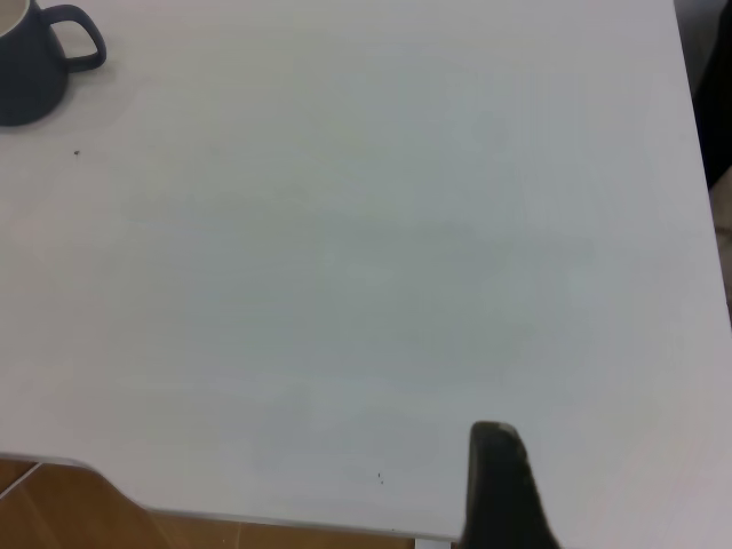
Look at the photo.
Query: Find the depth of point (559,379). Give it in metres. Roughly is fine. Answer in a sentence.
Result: Relative to the camera, point (559,379) sits at a depth of 0.50 metres.
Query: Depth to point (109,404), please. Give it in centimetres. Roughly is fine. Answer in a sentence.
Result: Point (109,404) has a depth from the camera of 49 centimetres.
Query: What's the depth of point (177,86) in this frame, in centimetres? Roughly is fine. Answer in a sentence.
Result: Relative to the camera, point (177,86) sits at a depth of 62 centimetres.
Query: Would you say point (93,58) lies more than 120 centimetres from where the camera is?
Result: Nope
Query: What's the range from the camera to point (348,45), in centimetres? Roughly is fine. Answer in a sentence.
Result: The z-distance from the camera to point (348,45) is 64 centimetres.
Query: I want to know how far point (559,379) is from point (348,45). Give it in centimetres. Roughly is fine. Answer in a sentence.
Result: The distance separating point (559,379) and point (348,45) is roughly 36 centimetres.
